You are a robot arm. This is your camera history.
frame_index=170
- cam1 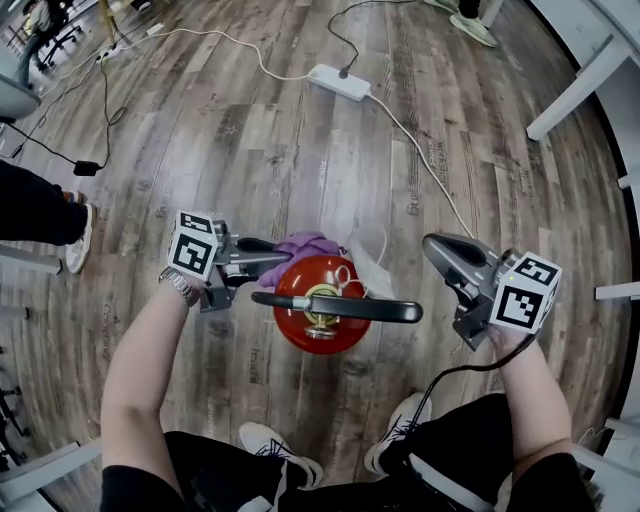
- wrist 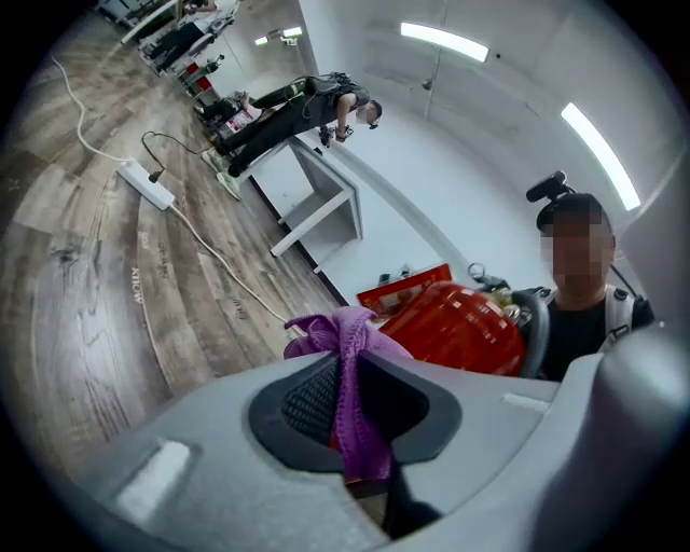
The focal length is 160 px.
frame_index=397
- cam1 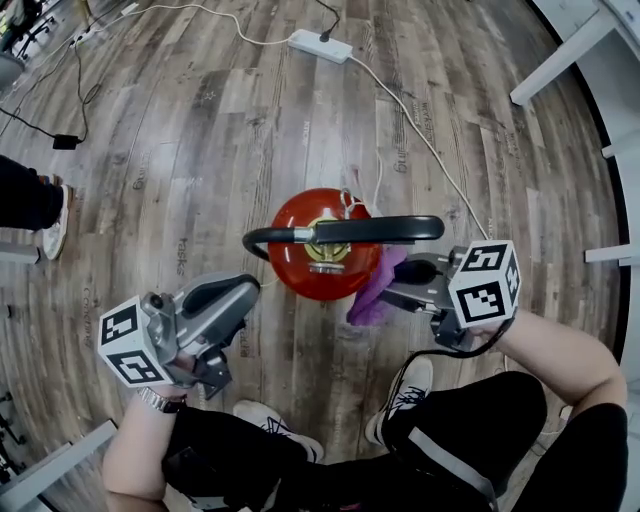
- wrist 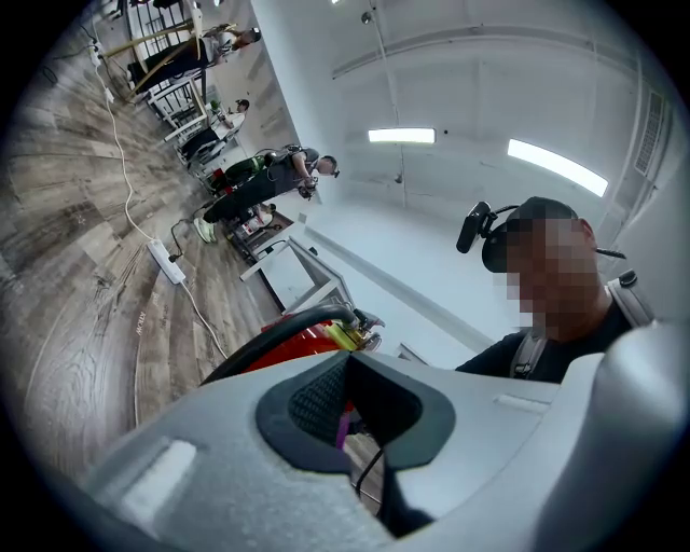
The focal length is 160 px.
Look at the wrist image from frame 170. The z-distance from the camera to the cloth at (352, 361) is ten centimetres.
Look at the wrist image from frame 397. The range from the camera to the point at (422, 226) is two hundred sixty-four centimetres.
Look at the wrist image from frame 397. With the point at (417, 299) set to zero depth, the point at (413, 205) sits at one hundred six centimetres.
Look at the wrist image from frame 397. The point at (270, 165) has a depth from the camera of one hundred thirty-two centimetres.
